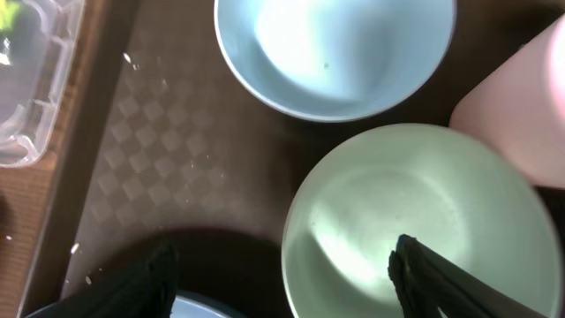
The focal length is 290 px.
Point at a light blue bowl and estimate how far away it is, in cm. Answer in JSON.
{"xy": [335, 53], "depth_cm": 18.5}
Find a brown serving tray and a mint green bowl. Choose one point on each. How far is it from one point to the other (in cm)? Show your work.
Brown serving tray: at (168, 159), depth ≈ 18.7 cm
Mint green bowl: at (415, 203), depth ≈ 16.9 cm
Offset in the image plane ≈ 15.5 cm
Depth offset = 18.7 - 16.9 = 1.8 cm
Straight-line distance = √(offset in the image plane² + depth offset²) = √(15.5² + 1.8²) = 15.6 cm
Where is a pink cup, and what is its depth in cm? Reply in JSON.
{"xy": [517, 105], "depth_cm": 11.4}
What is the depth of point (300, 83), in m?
0.18
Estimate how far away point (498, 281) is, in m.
0.14
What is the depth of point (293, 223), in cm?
13.0
